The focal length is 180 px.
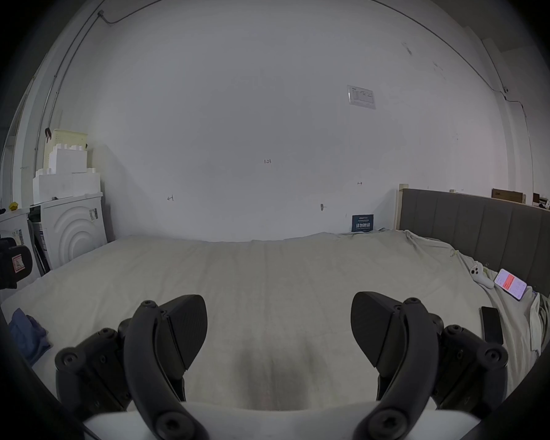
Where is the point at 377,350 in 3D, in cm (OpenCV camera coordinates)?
(5.3, 6.9, 6.5)

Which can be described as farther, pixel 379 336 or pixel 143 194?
pixel 143 194

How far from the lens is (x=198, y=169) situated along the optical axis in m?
0.97

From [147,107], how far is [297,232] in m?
1.37

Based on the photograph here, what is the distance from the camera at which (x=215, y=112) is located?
2.973 feet

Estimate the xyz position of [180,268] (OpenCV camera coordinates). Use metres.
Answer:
(-0.378, 0.193, 0.622)

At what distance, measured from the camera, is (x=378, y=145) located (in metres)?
1.01

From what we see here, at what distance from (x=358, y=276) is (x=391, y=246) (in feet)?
1.17

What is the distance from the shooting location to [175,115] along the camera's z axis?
887 millimetres

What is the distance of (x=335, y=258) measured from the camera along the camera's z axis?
27.50 inches

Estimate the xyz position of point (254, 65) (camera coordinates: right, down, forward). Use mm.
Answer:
(-143, -1011, 849)

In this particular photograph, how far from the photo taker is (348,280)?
1.724ft

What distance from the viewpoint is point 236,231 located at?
105.9 cm

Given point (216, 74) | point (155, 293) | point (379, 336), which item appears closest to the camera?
point (379, 336)

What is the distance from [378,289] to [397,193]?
3.118ft

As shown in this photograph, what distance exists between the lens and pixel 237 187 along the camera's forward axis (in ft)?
3.32

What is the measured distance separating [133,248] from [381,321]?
109.0cm

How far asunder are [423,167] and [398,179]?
0.33 metres

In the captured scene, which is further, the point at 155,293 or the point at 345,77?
the point at 345,77

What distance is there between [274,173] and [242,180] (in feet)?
0.63

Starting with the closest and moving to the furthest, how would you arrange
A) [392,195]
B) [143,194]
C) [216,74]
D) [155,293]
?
[155,293] → [216,74] → [143,194] → [392,195]

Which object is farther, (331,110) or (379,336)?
(331,110)

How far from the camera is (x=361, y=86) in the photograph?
0.91m
